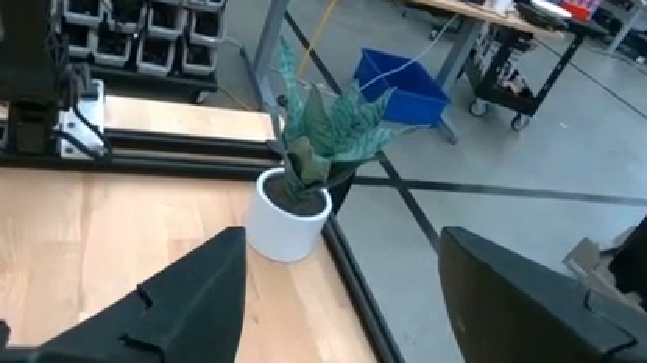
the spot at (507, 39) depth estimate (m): 3.26
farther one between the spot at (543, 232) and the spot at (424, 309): spot at (543, 232)
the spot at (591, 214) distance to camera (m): 2.88
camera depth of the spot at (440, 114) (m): 3.01
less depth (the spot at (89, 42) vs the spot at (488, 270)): spot at (488, 270)
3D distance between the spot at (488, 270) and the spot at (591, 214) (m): 3.16
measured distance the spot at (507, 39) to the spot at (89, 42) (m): 2.49
